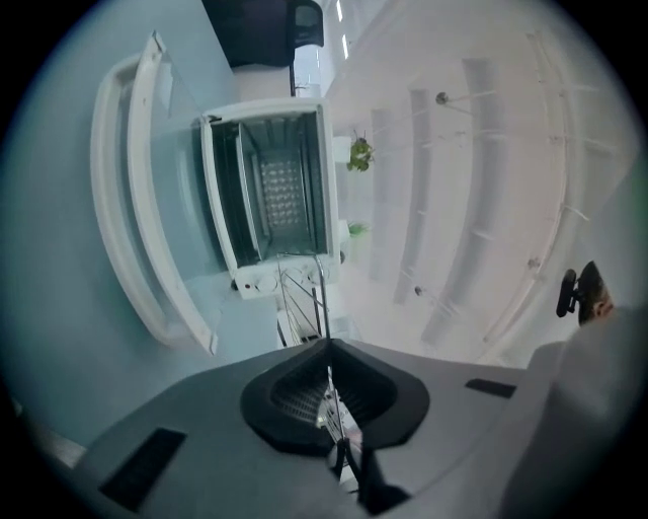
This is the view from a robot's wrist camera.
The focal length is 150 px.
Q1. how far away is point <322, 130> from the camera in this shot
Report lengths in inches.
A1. 9.6 in.

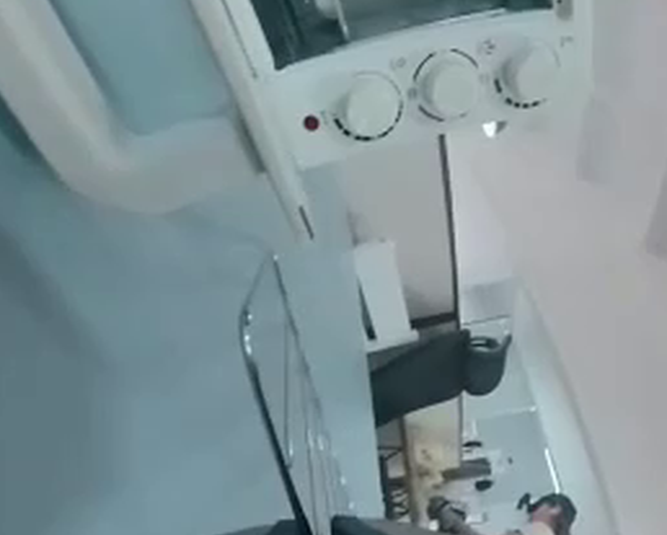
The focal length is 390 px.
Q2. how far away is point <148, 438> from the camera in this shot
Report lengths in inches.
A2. 4.4 in.

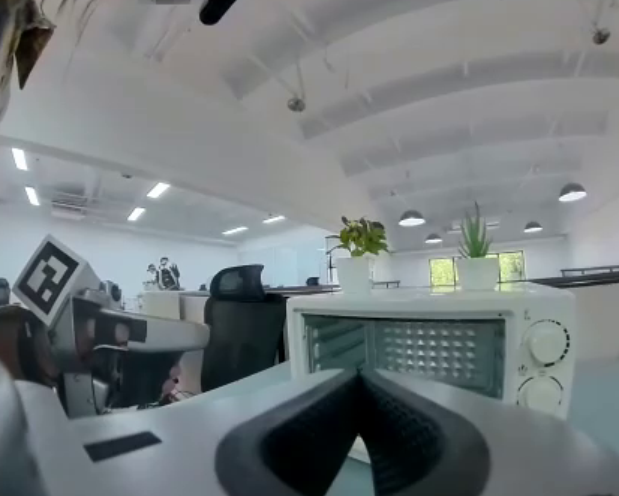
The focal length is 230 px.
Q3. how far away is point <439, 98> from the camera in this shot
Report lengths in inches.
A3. 100.9 in.

